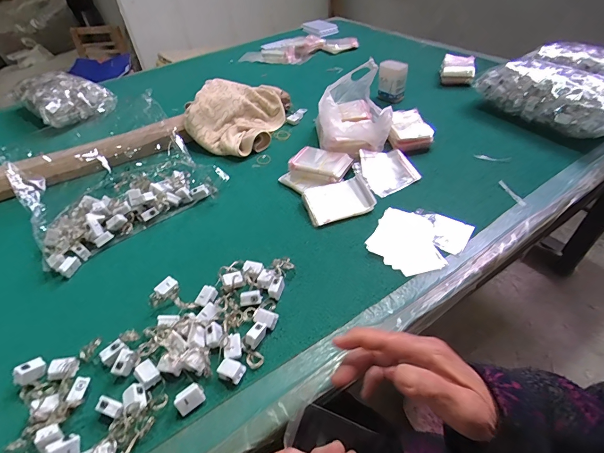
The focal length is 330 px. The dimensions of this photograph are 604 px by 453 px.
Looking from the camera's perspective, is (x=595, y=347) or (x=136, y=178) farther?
(x=595, y=347)

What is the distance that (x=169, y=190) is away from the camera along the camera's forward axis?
601 mm

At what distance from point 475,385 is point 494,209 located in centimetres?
38.1

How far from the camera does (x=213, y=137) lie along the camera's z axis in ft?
2.375

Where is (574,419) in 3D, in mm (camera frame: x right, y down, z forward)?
(208, 147, 253)

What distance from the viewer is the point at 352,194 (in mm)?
569

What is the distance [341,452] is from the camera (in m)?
0.259

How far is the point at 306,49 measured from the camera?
1.145 meters

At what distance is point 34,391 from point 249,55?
3.745ft

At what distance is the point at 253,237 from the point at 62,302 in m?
0.281

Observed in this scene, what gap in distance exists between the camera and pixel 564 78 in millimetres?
680

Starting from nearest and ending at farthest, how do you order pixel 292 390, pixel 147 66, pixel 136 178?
pixel 292 390 < pixel 136 178 < pixel 147 66

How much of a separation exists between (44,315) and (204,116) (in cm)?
47.4

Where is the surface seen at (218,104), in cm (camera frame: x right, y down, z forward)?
(-18.6, -27.2, 74.2)

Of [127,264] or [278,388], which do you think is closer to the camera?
[278,388]

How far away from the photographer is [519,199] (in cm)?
55.9

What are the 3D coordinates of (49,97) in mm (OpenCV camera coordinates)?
(-632, -322, 834)

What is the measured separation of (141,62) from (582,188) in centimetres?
232.7

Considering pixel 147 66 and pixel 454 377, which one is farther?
pixel 147 66

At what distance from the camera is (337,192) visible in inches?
22.57

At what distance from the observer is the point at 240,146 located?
706mm

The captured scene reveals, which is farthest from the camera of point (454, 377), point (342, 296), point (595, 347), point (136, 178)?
point (595, 347)

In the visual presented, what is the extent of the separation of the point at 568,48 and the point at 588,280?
0.735 m
